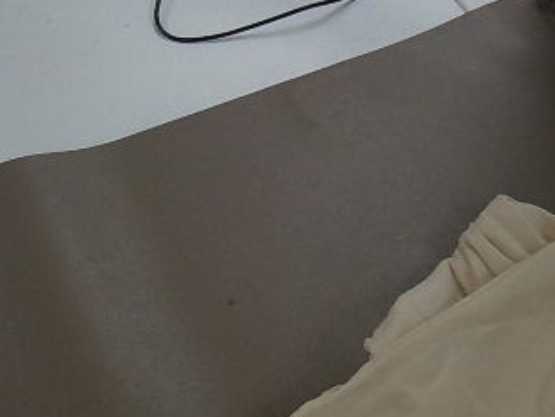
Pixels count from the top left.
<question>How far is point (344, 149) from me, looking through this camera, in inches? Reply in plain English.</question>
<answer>The range from the camera to point (344, 149) is 16.9 in.</answer>
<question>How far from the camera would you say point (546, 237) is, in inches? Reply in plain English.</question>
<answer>The distance from the camera to point (546, 237) is 15.4 in.</answer>
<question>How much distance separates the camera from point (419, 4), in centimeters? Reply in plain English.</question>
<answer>From the lens, point (419, 4) is about 65.9 cm away.</answer>
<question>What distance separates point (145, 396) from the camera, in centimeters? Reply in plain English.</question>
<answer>Point (145, 396) has a depth from the camera of 34.8 cm.</answer>
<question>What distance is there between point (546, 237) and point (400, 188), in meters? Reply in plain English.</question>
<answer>Taking depth into account, point (546, 237) and point (400, 188) are 0.073 m apart.</answer>
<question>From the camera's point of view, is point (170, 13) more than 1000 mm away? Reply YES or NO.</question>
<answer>NO.</answer>
